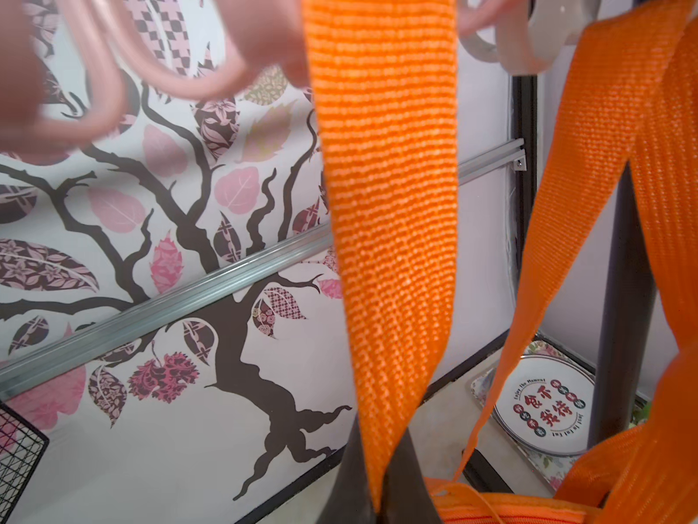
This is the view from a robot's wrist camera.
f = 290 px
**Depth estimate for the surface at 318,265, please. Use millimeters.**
505mm

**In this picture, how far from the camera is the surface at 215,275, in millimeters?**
420mm

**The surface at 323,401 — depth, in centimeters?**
60.0cm

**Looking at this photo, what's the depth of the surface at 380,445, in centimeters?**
6.6cm

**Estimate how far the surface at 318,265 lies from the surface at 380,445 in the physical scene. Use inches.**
17.5in

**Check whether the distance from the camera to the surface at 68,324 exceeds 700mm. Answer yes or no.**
No

